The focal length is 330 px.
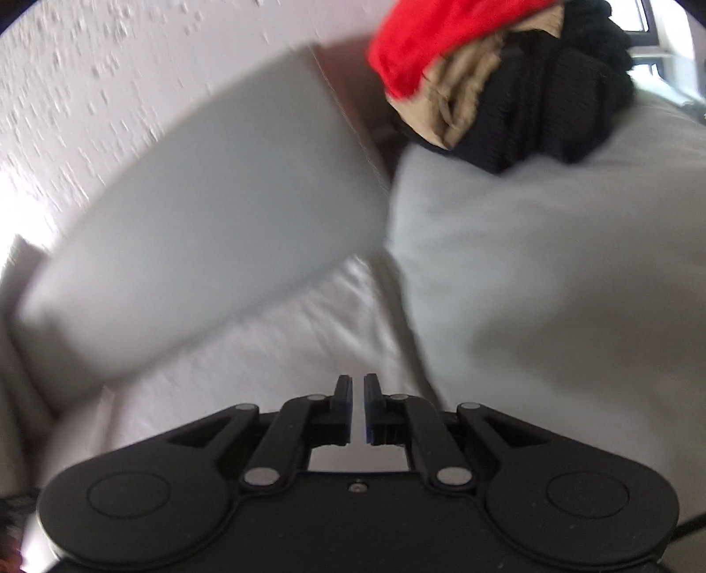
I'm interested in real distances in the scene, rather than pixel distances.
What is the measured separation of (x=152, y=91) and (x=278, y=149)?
0.794ft

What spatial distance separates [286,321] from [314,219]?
101 mm

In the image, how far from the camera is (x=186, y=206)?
0.953 ft

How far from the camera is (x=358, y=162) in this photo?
0.26 meters

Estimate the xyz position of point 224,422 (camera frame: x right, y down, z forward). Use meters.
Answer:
(-0.037, 0.031, 0.079)

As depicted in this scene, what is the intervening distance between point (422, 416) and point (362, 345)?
0.11 metres

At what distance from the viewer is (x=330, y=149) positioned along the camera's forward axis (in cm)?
26.1

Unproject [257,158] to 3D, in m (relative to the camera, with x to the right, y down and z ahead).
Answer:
(-0.095, -0.135, 0.268)

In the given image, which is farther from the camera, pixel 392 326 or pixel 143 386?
pixel 143 386

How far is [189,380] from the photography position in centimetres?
24.9

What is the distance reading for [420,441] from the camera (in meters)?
0.07

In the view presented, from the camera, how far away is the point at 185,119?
0.26m

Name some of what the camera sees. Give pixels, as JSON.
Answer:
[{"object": "grey cushion", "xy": [551, 287]}]

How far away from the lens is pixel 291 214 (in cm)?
28.6

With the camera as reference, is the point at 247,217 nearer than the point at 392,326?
No

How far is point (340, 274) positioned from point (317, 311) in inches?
1.44

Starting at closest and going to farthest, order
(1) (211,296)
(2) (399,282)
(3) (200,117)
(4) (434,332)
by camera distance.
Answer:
1. (4) (434,332)
2. (2) (399,282)
3. (3) (200,117)
4. (1) (211,296)

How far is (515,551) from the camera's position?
0.118ft
